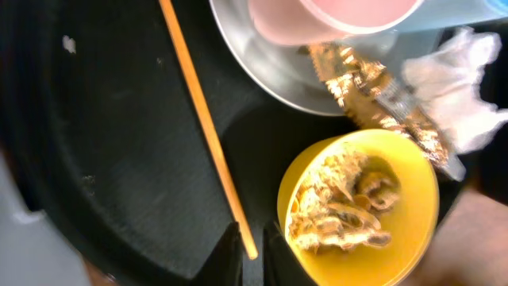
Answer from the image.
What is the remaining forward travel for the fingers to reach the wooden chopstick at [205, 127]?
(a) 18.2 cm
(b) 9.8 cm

(b)

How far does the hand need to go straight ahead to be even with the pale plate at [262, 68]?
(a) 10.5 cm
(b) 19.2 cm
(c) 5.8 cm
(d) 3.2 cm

(a)

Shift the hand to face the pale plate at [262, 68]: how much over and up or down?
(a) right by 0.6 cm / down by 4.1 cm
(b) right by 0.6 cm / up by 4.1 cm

(b)

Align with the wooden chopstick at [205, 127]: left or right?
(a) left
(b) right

(a)

